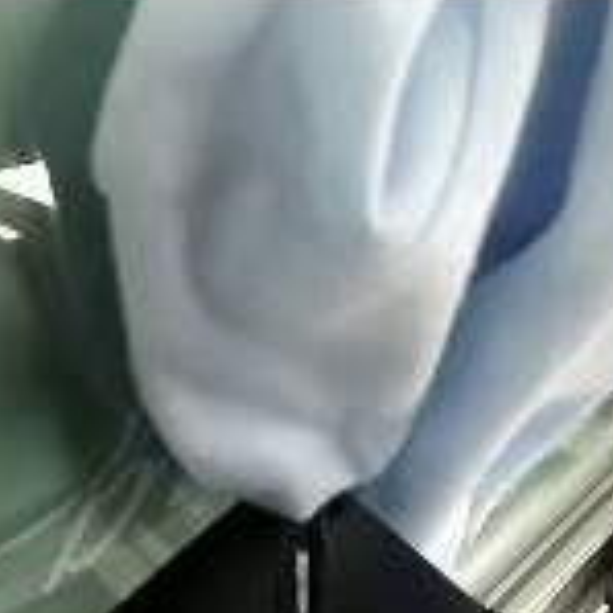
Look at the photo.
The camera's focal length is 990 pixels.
### What's the distance to the spot at pixel x=14, y=174 from the camera position? No need to be exact. Spell it out.
Ten centimetres.

### What distance is there between the spot at pixel x=125, y=199 and the spot at pixel x=76, y=495? No need to be exact. Spell it out.
Four centimetres.

### What's nearer the camera in this picture, the spot at pixel x=125, y=199 or the spot at pixel x=76, y=495?
The spot at pixel x=125, y=199.

### How far would I have to move to get from the spot at pixel x=549, y=520 to the spot at pixel x=34, y=516 in a straight line? No need to be exact. Spell it out.
Twenty-nine centimetres.

### How far would I have to move to get from the spot at pixel x=39, y=487 to the spot at pixel x=14, y=174 in a straight line? No need to be exact. Spell it out.
Five centimetres.

### Report the depth value at the spot at pixel x=34, y=516. No need to be exact. Spell it out.
Thirteen centimetres.

### What distance separates the spot at pixel x=39, y=487 from the camera? No need to be exact. Spell it out.
Thirteen centimetres.

### Report the depth value at the spot at pixel x=76, y=446. No need to be exact. Spell it out.
Thirteen centimetres.

